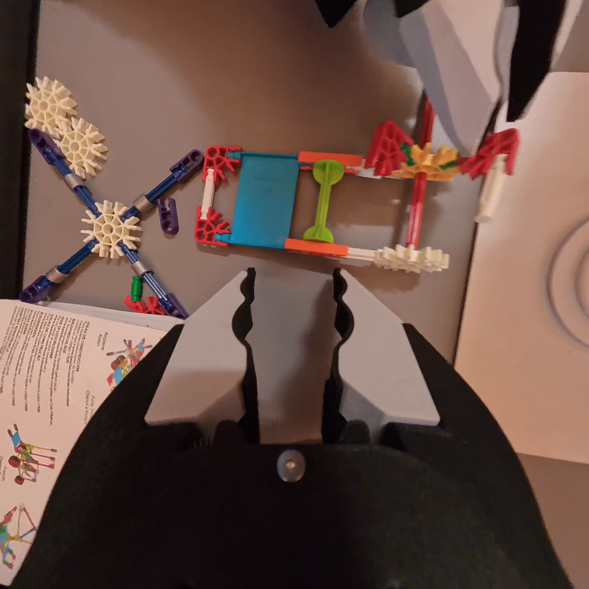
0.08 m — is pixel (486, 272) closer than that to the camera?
no
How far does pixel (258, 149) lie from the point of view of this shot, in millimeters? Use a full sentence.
Pixel (258, 149) lies at roughly 163 mm from the camera.
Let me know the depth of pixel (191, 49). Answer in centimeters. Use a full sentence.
Looking through the camera, pixel (191, 49) is about 16.2 cm away.
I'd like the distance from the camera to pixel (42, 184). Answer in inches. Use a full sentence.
The distance from the camera to pixel (42, 184) is 7.0 in.
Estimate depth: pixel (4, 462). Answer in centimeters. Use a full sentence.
Pixel (4, 462) is at a depth of 16.7 cm.
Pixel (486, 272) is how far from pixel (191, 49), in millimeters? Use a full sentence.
Measured point to point, pixel (191, 49) and pixel (486, 272) are 237 mm apart.
